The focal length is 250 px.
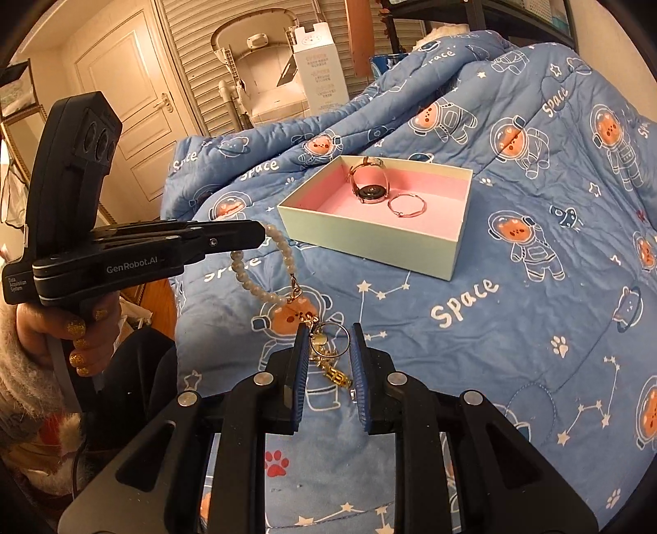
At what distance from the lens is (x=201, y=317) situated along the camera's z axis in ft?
0.784

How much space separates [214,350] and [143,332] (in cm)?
24.9

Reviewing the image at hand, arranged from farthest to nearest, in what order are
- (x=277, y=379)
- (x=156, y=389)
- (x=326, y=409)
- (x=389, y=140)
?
(x=389, y=140), (x=156, y=389), (x=326, y=409), (x=277, y=379)

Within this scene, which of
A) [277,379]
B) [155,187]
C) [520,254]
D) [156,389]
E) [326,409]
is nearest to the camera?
[277,379]

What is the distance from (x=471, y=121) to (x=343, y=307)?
33.6 cm

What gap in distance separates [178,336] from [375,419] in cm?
24.5

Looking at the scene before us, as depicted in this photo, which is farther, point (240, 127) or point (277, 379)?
point (240, 127)

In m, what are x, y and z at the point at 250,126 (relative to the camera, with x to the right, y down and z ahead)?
(-0.417, -0.744, 1.170)

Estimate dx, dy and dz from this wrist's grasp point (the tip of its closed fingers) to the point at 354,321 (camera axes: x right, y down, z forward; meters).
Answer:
(0.021, 0.011, 0.080)

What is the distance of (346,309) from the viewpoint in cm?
22.0

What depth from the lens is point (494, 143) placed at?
11.38 inches

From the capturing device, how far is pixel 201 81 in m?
1.033

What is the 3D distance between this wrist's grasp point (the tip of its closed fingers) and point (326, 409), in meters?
0.074

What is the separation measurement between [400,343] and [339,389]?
0.194ft

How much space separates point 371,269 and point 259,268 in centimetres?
12.5

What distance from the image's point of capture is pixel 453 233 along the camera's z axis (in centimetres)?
25.9

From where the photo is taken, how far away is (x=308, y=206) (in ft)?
1.069

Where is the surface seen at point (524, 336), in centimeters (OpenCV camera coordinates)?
(16.2, 5.9, 15.6)

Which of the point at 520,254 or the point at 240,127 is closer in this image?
the point at 520,254

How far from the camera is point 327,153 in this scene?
0.416 m

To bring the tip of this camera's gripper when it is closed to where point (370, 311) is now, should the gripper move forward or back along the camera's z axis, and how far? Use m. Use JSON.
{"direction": "forward", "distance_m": 0.084}

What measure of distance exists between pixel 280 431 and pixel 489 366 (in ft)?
0.544

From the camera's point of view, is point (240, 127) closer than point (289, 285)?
No

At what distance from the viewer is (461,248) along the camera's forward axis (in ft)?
0.781

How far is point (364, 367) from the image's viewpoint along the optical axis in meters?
0.085

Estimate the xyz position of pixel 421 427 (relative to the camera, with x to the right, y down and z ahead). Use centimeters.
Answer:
(2.5, 4.4, 5.4)

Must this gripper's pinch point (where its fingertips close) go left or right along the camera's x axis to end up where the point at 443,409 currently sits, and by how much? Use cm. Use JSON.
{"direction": "right", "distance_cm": 3.5}
